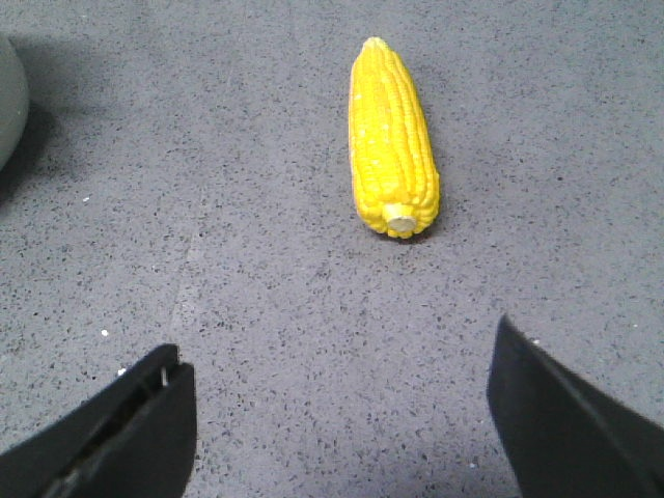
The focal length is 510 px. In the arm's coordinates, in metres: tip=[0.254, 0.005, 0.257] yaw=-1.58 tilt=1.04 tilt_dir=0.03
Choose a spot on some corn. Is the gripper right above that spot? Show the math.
Corn: at (395, 175)
Where the gripper would land: below the image
Offset right in the image ≈ 0.027 m
Offset up in the image ≈ 0.156 m
Image right, in the arm's axes = (cos(yaw), sin(yaw)) = (cos(-1.58), sin(-1.58)) = (-0.009, -1.000)
Image up, in the arm's axes = (-sin(yaw), cos(yaw)) = (1.000, -0.009)
Move = offset right × image right + offset up × image up = 0.027 × (-0.009, -1.000) + 0.156 × (1.000, -0.009) = (0.156, -0.028) m
Target = tip + move = (0.254, 0.005) + (0.156, -0.028) = (0.410, -0.023) m
Distance to move = √(0.156² + (-0.028)²) = 0.158 m
Lined up (within 0.02 m)? 0.158 ≥ 0.02, so no
